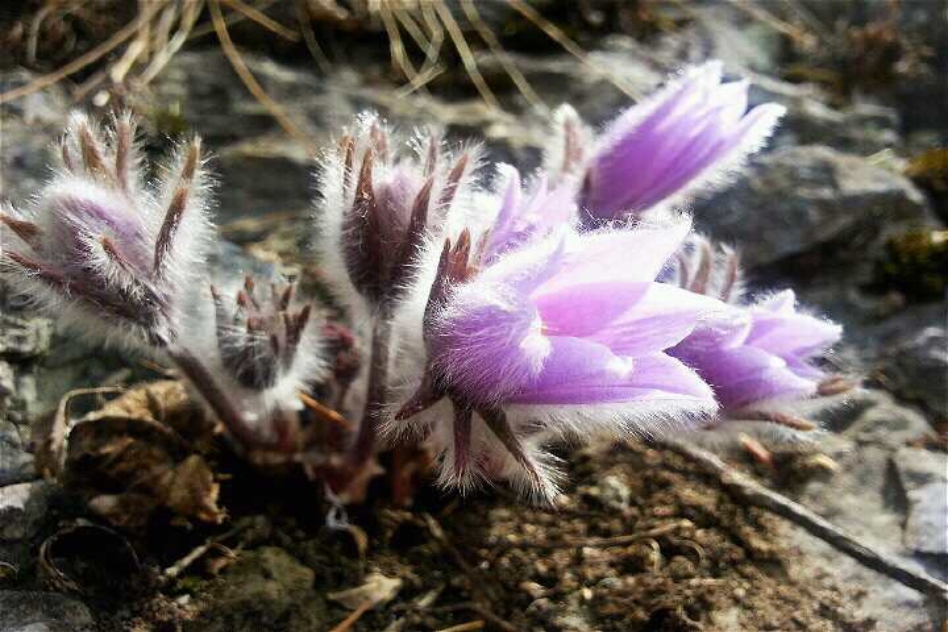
Which of these is closer to the viewer: the pasque flower at pixel (553, 350) or the gray rock at pixel (811, 206)?

The pasque flower.

Which has the bigger maximum extent, the pasque flower at pixel (553, 350) or the purple petal at pixel (607, 377)?

The pasque flower.

What is the length of the hairy stem at pixel (373, 393) at its widest or tallest, whichever is longer in cm? A rough figure will do.

3 cm.

Tell me how far into the scene the hairy flower bud at pixel (383, 207) sits, measured from the camera. Give it in cm. A rough figure will do.

25 cm.

